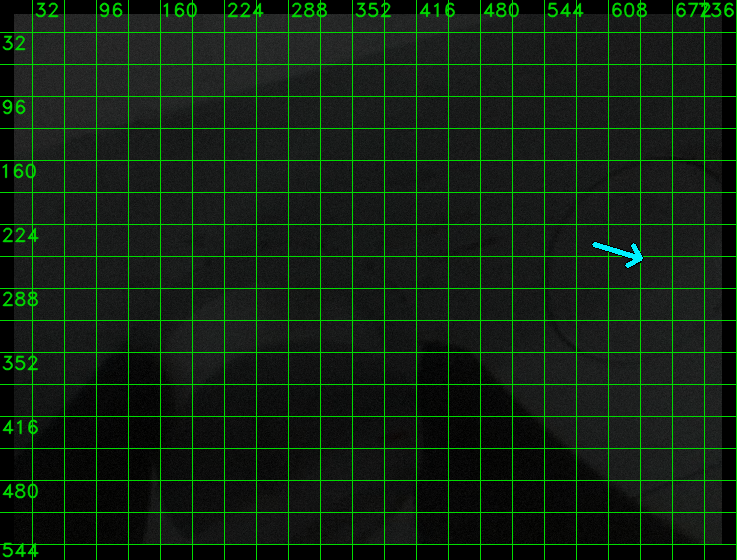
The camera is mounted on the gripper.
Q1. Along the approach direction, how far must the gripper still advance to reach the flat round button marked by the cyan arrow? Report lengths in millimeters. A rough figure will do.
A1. 26 millimetres ahead.

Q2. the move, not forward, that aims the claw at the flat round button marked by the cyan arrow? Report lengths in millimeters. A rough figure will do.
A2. Move the gripper 60 millimetres to the right and 10 millimetres up.

